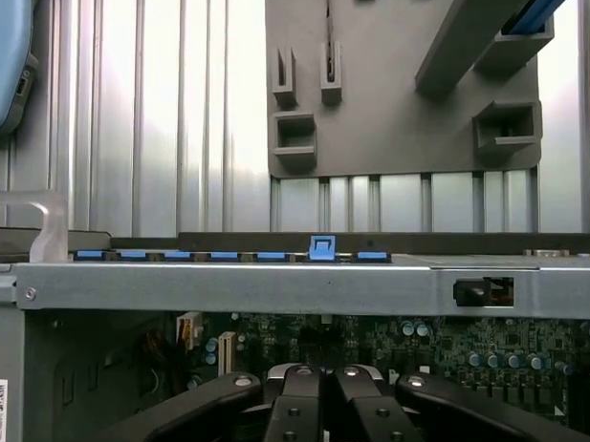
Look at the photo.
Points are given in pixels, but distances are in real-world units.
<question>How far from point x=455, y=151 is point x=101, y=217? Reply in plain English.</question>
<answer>The real-world distance between point x=101, y=217 and point x=455, y=151 is approximately 29.8 centimeters.</answer>
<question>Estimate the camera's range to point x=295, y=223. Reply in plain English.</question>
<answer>In camera coordinates, point x=295, y=223 has a depth of 30.7 centimeters.</answer>
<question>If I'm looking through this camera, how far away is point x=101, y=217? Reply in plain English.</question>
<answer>Looking through the camera, point x=101, y=217 is about 32.4 centimeters away.</answer>
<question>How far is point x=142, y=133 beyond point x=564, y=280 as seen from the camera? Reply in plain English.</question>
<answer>The additional distance from the camera to point x=142, y=133, beyond point x=564, y=280, is 20.2 centimeters.</answer>
